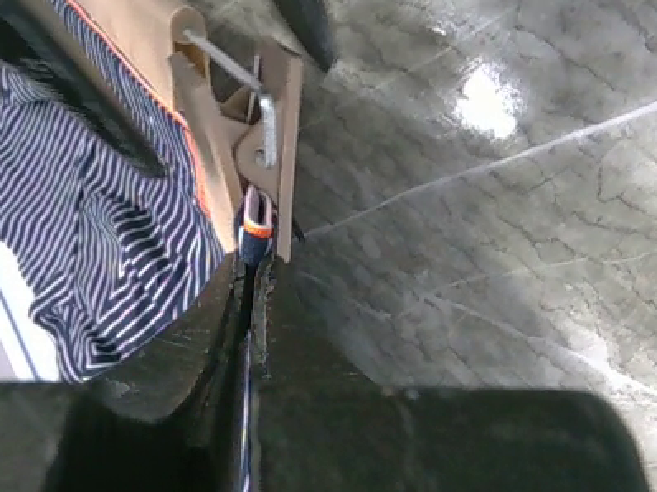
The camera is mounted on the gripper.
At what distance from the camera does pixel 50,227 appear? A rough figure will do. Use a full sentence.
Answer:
Relative to the camera, pixel 50,227 sits at a depth of 38 cm.
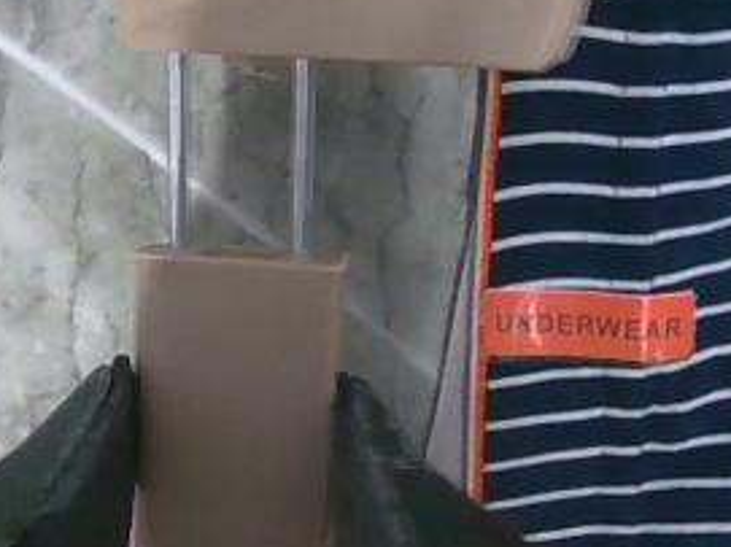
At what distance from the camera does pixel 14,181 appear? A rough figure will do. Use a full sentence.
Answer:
Relative to the camera, pixel 14,181 sits at a depth of 16 cm.
